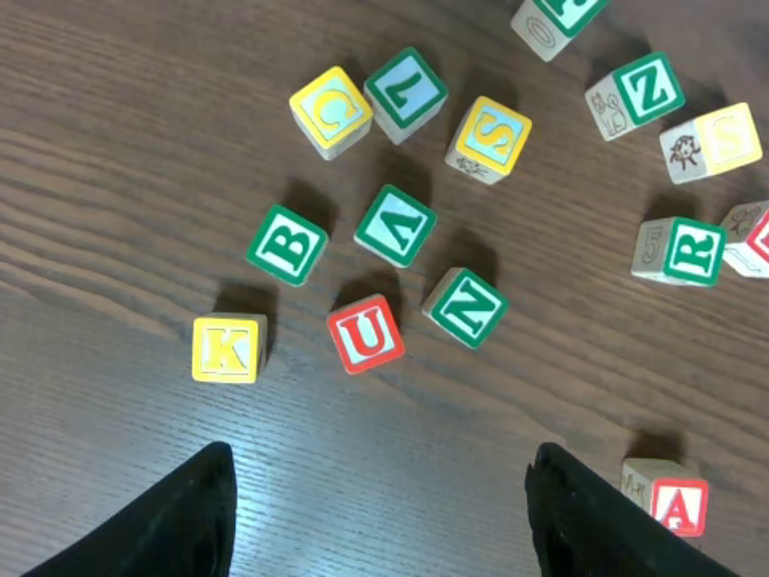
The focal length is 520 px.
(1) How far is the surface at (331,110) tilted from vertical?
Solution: 88 degrees
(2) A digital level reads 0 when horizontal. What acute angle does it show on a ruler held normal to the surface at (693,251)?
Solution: 88 degrees
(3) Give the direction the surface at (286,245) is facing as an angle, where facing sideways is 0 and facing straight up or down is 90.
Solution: 90 degrees
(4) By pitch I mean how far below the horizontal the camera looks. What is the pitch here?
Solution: 85 degrees
